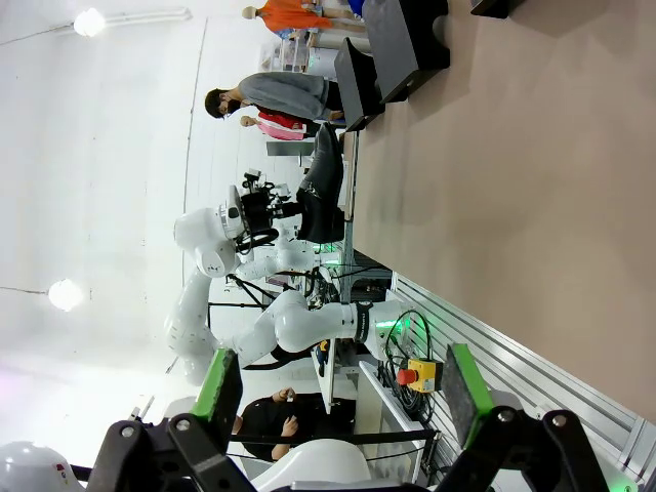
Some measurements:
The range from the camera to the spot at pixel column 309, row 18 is 148.3 inches.
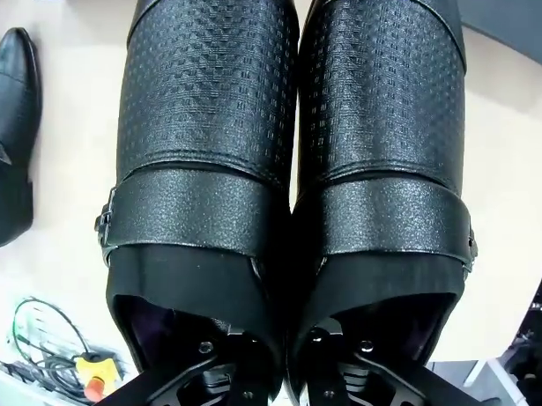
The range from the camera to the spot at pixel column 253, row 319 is 3.5 inches.
